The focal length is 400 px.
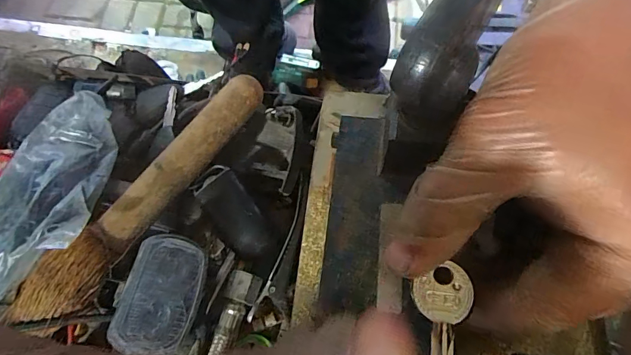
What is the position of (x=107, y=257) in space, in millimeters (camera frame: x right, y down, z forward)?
(-113, 43, 219)

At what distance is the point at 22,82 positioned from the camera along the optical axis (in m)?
0.907

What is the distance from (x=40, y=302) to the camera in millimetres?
212

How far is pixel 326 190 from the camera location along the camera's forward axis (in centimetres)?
23.4

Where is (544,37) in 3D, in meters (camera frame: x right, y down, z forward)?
(0.064, -0.039, 0.109)

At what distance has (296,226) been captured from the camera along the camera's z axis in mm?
255

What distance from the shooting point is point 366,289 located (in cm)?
16.8

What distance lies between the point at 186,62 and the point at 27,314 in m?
0.755

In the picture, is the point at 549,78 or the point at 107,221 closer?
the point at 549,78

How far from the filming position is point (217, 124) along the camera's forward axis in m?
0.237

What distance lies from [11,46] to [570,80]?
3.793 ft

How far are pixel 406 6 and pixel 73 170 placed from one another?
1327 millimetres

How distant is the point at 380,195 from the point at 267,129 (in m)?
0.119

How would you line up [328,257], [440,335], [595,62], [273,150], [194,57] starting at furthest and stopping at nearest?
[194,57] > [273,150] > [328,257] > [440,335] > [595,62]

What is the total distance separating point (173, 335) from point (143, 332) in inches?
0.56

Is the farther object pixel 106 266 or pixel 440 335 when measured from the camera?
pixel 106 266

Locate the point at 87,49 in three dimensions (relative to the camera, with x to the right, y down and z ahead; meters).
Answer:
(-0.544, -0.307, 0.941)

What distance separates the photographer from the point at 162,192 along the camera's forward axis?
229 mm

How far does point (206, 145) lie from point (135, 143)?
7.2 centimetres

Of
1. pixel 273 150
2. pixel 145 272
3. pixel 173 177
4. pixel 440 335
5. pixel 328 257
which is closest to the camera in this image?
pixel 440 335

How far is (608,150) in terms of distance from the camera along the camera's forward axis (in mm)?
98

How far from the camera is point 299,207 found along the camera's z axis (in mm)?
261

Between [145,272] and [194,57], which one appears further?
[194,57]
